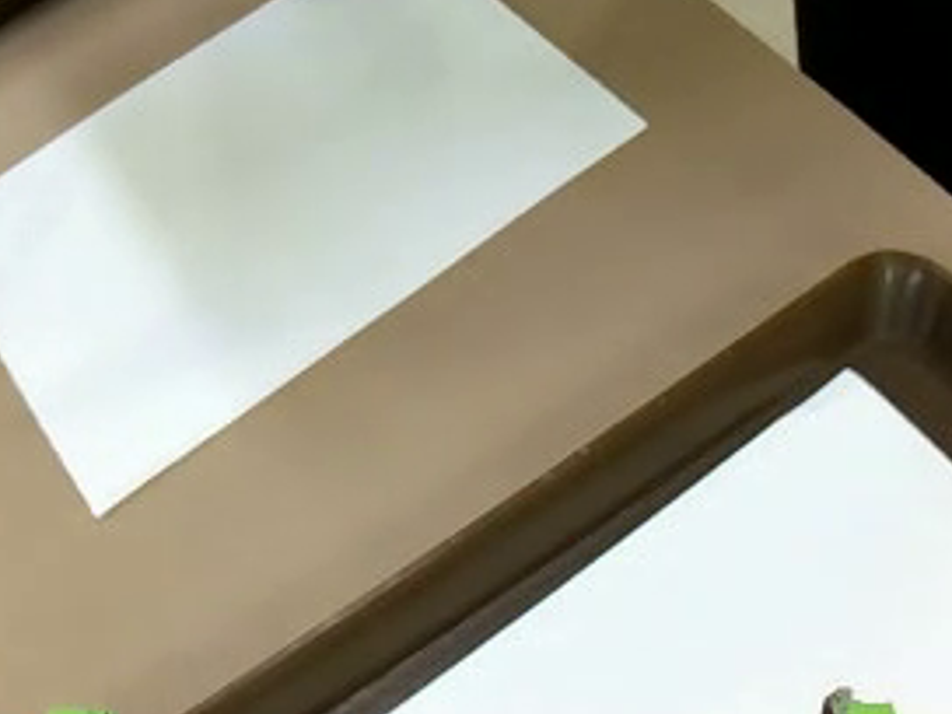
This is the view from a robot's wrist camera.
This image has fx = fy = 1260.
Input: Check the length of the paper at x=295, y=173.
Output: 0.297 metres
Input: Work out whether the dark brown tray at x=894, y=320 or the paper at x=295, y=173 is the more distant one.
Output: The paper
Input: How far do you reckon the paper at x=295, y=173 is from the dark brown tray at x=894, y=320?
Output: 0.280 metres
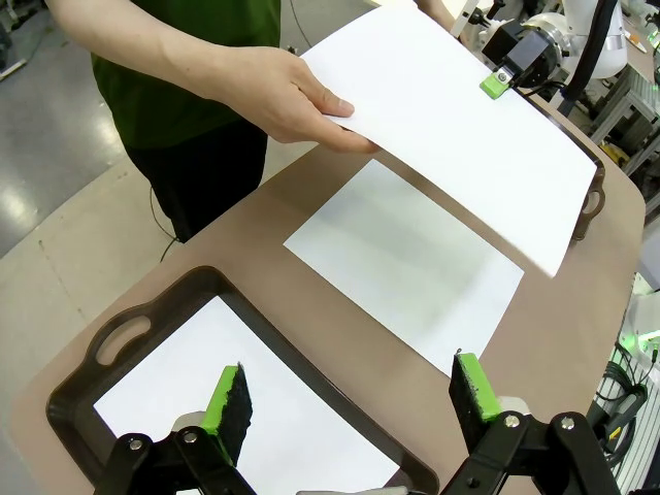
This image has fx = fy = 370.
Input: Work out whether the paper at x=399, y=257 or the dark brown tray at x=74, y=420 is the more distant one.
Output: The paper
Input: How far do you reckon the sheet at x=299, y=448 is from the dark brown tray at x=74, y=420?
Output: 0.270 metres
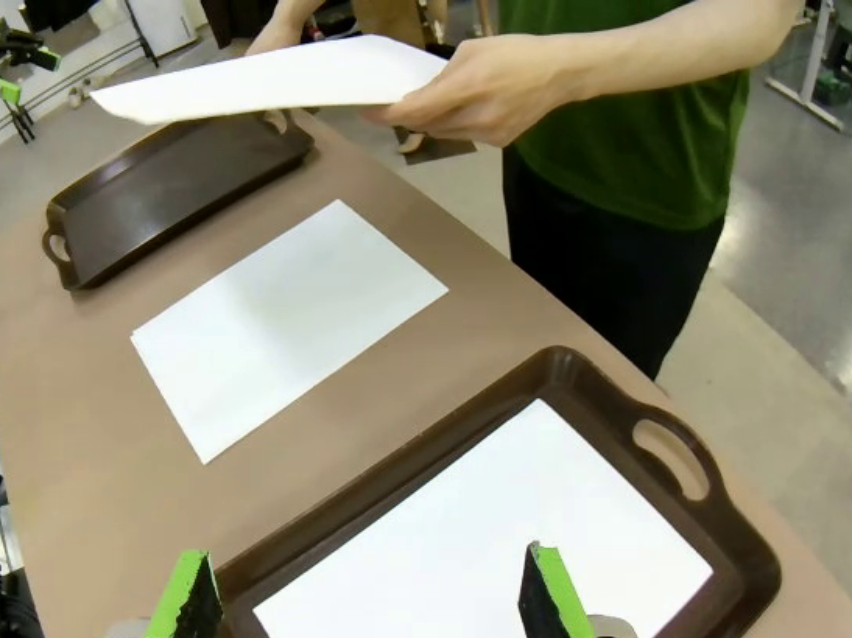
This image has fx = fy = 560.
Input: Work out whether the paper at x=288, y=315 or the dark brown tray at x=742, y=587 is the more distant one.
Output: The paper
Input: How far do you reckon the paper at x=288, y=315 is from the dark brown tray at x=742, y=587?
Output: 0.497 metres
